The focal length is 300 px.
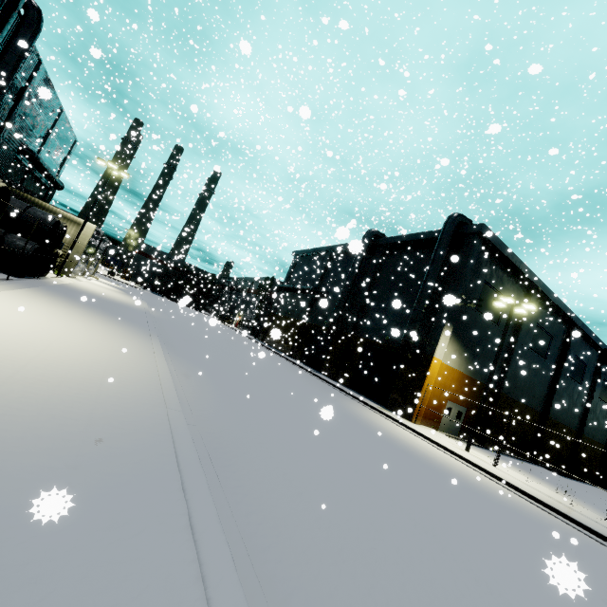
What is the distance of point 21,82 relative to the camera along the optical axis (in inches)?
913

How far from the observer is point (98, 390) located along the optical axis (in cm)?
577

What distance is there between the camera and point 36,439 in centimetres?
366

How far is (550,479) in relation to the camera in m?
23.3

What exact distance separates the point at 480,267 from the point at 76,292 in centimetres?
2856

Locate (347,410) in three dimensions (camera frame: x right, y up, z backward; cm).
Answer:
(251, -608, -1728)

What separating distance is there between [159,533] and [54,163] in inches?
1837

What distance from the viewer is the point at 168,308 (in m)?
39.5

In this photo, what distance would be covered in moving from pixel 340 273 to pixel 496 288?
17.0 meters

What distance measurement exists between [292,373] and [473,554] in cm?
1891

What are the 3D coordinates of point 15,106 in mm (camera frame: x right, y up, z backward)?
(-22392, 15309, -23609)

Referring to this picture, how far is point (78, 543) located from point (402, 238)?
30.5m

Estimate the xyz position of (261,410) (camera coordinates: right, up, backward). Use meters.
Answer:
(-1.40, -3.53, -10.04)

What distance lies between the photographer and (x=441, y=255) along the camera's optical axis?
930 inches

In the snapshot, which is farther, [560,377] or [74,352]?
[560,377]

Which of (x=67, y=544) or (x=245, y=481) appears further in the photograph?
(x=245, y=481)

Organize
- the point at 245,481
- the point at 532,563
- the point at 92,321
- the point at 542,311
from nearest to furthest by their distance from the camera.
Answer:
the point at 245,481
the point at 532,563
the point at 92,321
the point at 542,311

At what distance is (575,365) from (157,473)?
4587cm

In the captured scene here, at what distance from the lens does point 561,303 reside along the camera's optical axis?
29.8 meters

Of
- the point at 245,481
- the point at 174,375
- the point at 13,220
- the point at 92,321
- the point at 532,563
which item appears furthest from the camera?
the point at 13,220

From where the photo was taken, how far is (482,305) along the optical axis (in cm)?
2547

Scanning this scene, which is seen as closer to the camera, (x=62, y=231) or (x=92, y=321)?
(x=92, y=321)

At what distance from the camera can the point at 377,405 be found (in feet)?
77.4
